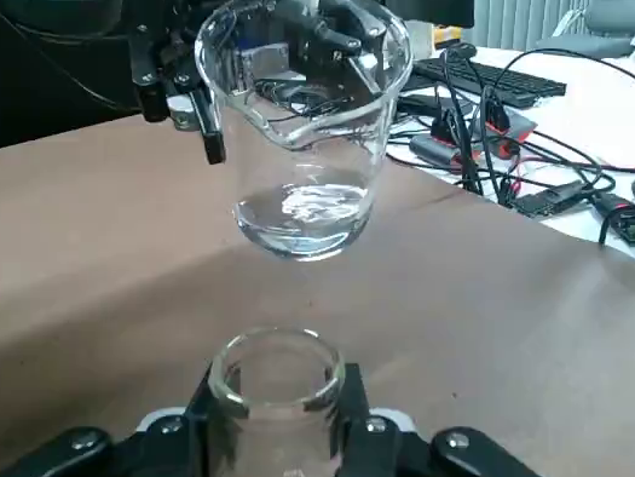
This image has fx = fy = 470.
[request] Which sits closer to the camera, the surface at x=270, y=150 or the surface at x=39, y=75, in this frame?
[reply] the surface at x=270, y=150
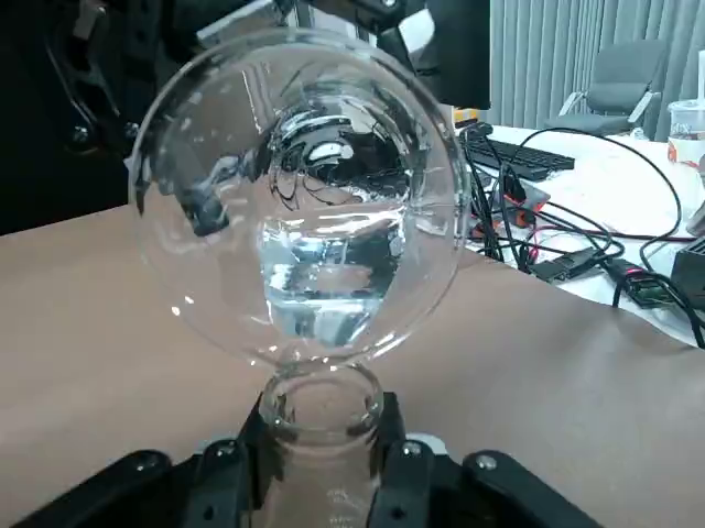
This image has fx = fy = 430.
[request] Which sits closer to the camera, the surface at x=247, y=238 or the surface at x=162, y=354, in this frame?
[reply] the surface at x=247, y=238
